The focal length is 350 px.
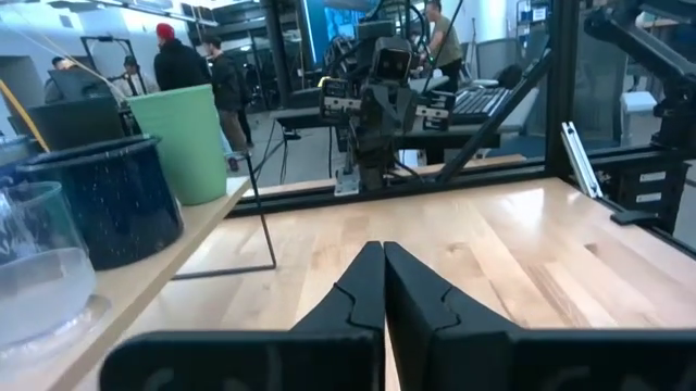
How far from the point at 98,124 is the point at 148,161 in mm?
145

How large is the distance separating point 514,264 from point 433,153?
0.56 m

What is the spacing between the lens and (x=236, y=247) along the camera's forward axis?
0.61 metres

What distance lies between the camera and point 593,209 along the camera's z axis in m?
0.55

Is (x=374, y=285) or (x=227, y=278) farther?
(x=227, y=278)

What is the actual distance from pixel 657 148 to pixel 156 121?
878 millimetres

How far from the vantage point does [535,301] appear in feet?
1.25

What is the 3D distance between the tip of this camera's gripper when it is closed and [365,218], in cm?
53.4

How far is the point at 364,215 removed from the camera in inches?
25.76

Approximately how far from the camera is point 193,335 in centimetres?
3.5

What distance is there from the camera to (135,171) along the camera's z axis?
10.69 inches

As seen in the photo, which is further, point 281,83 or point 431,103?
point 281,83

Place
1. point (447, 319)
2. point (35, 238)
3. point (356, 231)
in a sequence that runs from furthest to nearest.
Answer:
point (356, 231) → point (35, 238) → point (447, 319)

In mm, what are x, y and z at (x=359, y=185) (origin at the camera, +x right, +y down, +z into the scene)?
(19, -29, 749)

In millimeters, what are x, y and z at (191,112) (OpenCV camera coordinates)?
(-161, -88, 356)

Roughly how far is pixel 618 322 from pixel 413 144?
0.68m

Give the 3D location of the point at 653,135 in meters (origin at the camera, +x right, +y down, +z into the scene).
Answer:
(0.632, -0.134, 0.727)

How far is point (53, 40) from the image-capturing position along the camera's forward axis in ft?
13.04

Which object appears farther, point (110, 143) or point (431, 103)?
point (431, 103)

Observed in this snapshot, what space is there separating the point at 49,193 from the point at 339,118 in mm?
349

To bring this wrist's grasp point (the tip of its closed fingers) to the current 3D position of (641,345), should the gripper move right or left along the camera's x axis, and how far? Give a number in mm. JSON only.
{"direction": "right", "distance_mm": 19}

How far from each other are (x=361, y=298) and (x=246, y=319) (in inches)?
15.72

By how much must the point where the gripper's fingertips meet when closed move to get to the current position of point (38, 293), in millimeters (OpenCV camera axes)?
(-177, 32, 77)

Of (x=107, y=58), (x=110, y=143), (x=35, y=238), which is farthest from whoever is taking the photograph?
(x=107, y=58)

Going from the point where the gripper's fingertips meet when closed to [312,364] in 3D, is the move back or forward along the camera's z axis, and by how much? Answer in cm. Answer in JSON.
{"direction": "back", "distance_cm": 7.4}

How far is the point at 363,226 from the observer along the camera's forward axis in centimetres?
61.6

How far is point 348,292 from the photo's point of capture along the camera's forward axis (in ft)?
0.23
